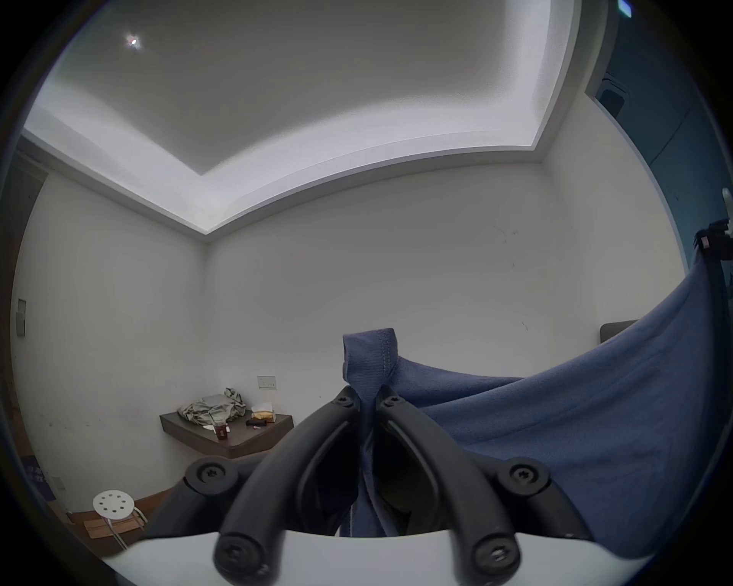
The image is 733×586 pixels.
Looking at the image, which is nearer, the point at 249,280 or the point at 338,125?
the point at 338,125

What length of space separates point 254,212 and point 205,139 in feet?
2.55

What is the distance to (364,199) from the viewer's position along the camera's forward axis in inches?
60.11

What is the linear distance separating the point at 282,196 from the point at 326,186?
14.52 inches

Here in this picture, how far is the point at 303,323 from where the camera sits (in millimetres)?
1462

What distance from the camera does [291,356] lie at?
1439mm

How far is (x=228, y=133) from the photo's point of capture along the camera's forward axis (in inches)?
42.24

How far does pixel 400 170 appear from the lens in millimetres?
1428

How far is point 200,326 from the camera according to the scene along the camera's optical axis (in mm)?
1660

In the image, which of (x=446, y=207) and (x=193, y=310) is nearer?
(x=446, y=207)

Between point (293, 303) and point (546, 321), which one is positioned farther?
point (293, 303)

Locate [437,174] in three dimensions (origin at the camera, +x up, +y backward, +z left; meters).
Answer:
(0.901, -1.430, -0.530)

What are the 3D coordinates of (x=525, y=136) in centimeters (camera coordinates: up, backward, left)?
(137.2, -121.4, -137.3)

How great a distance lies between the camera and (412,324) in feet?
4.24

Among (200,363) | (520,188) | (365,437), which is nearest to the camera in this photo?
(365,437)

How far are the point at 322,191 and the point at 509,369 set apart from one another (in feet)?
5.95

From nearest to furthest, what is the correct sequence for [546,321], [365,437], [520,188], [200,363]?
1. [365,437]
2. [546,321]
3. [520,188]
4. [200,363]

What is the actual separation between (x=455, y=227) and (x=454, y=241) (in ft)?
0.35

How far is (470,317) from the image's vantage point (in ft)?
3.98

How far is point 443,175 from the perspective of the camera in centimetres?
141.8

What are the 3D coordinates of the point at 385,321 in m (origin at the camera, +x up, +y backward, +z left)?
(-0.172, -1.333, -0.113)

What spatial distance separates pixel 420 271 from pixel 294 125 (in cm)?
137.5

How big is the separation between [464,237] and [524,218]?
517mm
